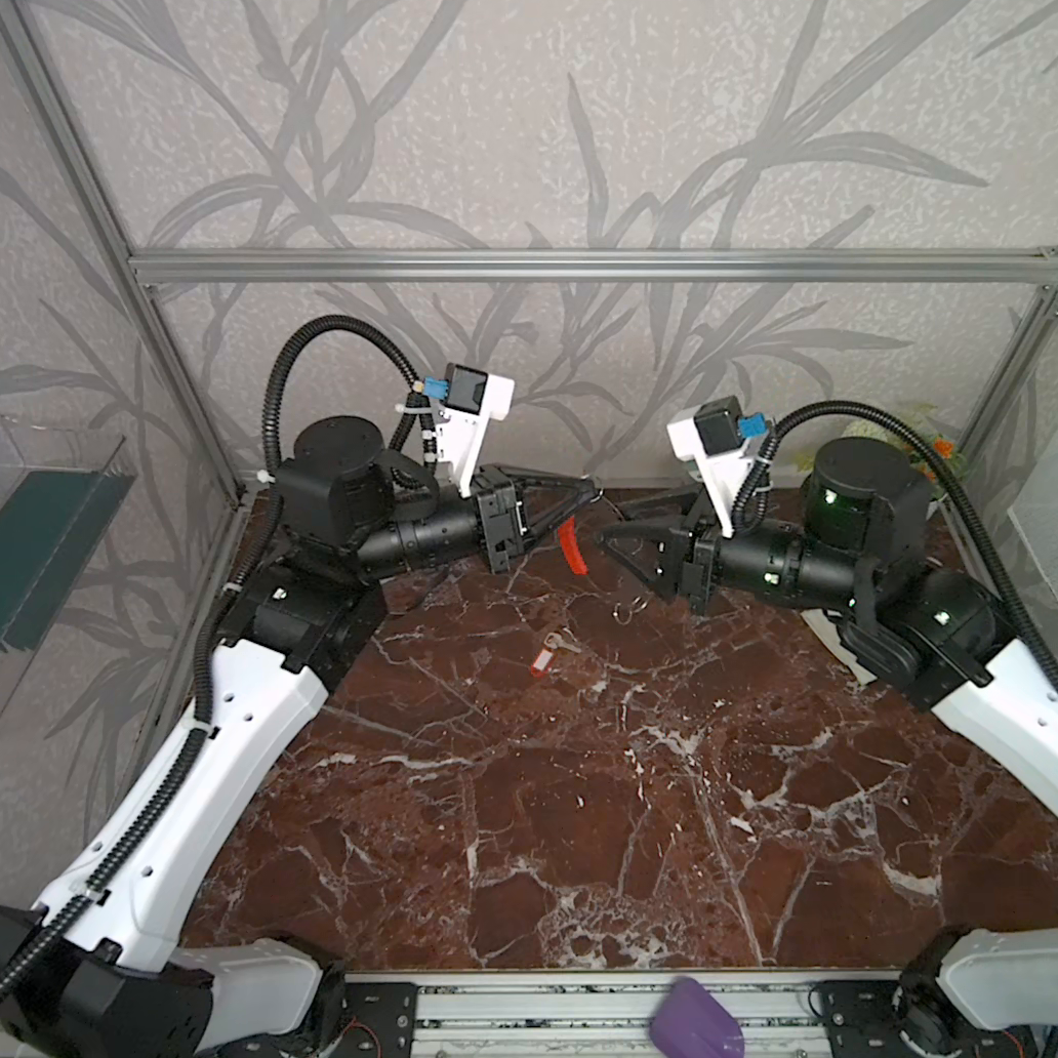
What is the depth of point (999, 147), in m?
0.884
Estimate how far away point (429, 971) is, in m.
0.788
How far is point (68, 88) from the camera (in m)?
0.823
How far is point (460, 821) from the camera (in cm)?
88.8
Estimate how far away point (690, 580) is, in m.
0.538
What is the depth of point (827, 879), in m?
0.848
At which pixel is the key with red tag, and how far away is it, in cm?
(553, 643), 105.0 cm
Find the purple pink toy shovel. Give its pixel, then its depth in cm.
(692, 1031), 73.6 cm
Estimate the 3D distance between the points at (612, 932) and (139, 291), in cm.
96.8
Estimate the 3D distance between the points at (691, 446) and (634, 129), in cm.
53.8
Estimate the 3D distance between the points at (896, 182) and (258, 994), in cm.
107.0
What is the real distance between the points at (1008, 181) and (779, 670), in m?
0.664
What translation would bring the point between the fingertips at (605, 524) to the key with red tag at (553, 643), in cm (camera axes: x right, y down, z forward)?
-4.6, 14.9, 44.2
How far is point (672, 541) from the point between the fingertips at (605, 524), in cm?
8.0
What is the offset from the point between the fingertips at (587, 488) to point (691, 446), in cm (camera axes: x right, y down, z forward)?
7.0, -2.3, -7.4
